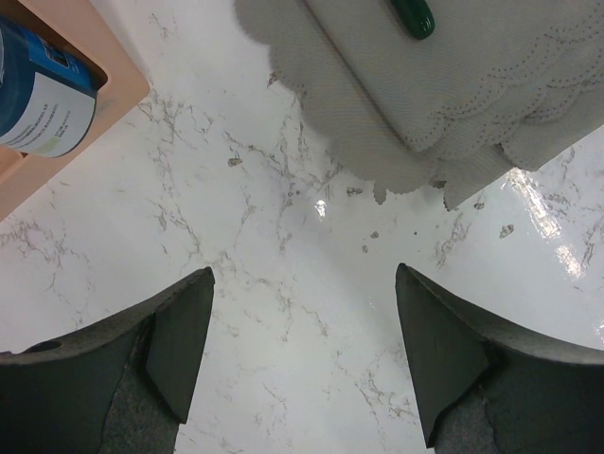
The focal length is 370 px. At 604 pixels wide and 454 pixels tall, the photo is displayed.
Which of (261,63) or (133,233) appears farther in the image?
(133,233)

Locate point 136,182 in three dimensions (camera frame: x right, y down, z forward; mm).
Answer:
(-122, -33, 274)

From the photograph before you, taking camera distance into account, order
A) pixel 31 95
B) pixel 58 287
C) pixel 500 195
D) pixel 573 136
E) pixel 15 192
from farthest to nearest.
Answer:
pixel 58 287, pixel 15 192, pixel 500 195, pixel 573 136, pixel 31 95

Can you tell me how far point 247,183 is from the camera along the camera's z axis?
0.857ft

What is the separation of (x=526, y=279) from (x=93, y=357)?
10.24 inches

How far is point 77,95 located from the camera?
205 mm

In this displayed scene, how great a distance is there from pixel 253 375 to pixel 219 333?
0.044 metres

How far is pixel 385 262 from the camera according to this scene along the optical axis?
0.846 feet

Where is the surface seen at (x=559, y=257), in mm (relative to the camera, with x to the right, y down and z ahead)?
(169, 20, 239)

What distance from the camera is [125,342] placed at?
0.260ft

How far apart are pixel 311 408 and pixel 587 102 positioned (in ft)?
0.909

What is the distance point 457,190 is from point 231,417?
249mm

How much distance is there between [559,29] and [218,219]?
0.241 metres

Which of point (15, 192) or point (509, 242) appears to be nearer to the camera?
point (509, 242)

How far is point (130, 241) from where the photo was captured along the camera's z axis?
28.4 centimetres

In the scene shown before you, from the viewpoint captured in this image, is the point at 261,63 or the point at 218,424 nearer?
the point at 261,63

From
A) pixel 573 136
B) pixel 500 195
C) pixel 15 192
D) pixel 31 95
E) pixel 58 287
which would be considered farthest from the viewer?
pixel 58 287

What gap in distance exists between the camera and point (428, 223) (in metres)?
0.248

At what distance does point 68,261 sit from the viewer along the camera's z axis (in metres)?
0.296

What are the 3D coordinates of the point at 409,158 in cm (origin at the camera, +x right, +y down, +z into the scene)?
(6.5, -4.1, 22.5)

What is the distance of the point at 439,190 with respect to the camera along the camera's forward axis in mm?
242

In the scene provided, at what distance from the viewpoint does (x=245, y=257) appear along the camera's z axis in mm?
273

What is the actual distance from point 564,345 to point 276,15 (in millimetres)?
236
